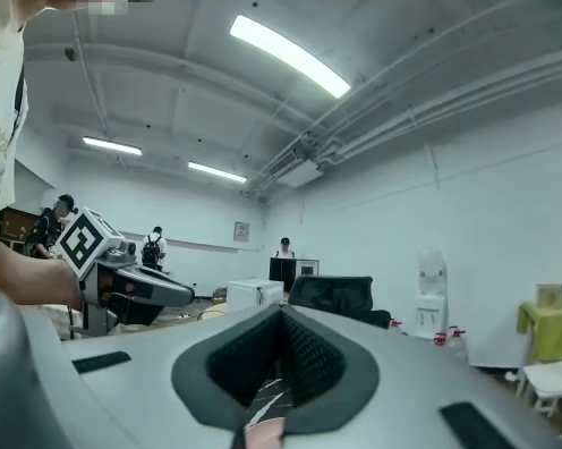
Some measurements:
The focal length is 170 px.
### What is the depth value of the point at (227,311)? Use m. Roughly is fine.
1.26 meters.

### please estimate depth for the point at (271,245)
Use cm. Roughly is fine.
464 centimeters.

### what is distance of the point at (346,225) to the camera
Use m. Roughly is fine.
2.71 meters.

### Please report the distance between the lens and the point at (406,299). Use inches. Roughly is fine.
66 inches.

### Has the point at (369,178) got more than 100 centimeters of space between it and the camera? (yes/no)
Yes.

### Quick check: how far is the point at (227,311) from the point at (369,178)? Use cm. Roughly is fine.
259 centimeters.

